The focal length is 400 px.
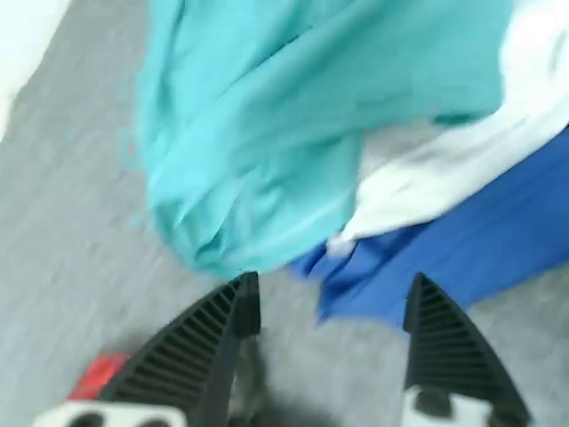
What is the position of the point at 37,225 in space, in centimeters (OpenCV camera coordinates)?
(-21.0, 1.0, 34.5)

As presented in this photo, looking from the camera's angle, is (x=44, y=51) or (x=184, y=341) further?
(x=44, y=51)

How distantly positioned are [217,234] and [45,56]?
8.57 inches

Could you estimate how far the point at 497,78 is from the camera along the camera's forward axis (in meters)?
0.210

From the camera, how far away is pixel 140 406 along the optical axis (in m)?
0.077

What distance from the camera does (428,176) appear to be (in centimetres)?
22.8

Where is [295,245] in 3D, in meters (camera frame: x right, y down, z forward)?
(0.008, 0.020, 0.246)

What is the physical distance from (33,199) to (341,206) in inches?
10.68

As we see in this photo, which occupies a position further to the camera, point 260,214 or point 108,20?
point 108,20

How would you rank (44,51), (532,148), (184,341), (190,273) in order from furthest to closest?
(44,51) > (190,273) > (532,148) > (184,341)

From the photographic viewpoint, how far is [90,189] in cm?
32.0

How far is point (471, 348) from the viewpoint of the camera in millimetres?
93

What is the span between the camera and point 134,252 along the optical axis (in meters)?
0.307

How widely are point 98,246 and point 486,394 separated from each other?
30.5 centimetres

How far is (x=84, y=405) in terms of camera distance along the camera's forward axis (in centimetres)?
7.3

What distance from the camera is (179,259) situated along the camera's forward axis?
0.959ft

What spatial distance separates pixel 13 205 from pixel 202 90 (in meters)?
0.221

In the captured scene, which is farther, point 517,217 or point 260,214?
point 260,214

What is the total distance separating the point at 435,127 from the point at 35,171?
318 millimetres

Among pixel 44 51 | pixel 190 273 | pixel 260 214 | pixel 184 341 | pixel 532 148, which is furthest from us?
pixel 44 51

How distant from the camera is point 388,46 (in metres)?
0.216

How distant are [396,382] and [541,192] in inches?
5.30

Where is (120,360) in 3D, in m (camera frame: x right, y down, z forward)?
(-0.123, 0.110, 0.304)
